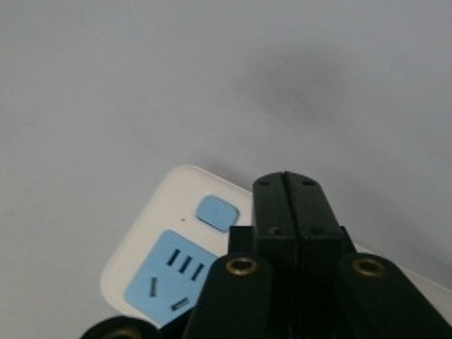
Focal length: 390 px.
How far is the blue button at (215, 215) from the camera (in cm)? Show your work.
True size ≈ 1.2 cm
Endpoints: (210, 225), (224, 201)
Apparent size = √((224 - 210)² + (225 - 201)²) = 28 px
Depth = focal length × true size / apparent size = 390 × 1.2 / 28 = 16.7 cm
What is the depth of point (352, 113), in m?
0.21
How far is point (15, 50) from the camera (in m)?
0.28
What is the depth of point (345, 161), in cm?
19.6
